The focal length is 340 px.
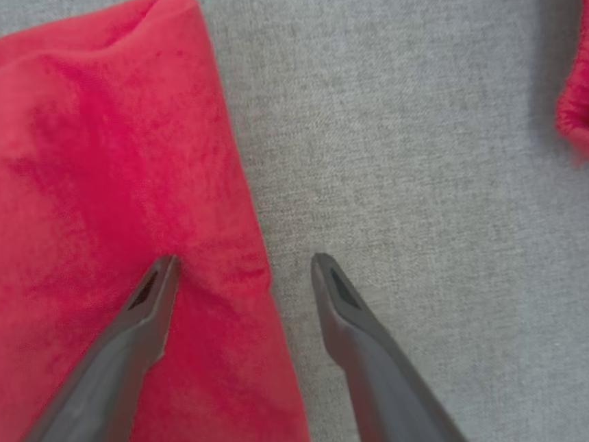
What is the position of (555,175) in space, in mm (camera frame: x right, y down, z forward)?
(82, -14, 114)

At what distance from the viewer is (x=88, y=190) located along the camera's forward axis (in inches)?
3.48

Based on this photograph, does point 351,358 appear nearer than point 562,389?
Yes

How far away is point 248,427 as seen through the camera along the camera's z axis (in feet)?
0.324

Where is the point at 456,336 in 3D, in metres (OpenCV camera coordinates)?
(0.051, 0.037, 0.112)

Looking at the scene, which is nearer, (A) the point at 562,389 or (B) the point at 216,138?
(B) the point at 216,138

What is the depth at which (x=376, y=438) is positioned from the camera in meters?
0.064

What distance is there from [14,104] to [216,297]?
7.3 centimetres

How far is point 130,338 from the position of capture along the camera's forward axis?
6.8cm

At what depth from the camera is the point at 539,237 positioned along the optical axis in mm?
114

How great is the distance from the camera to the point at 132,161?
0.091 m

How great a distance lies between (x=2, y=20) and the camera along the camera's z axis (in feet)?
0.319

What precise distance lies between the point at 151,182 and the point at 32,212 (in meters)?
0.032

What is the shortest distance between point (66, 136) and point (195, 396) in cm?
8.2

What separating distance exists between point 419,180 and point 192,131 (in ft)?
0.229

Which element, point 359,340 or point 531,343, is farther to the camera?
point 531,343

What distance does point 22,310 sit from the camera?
83 mm
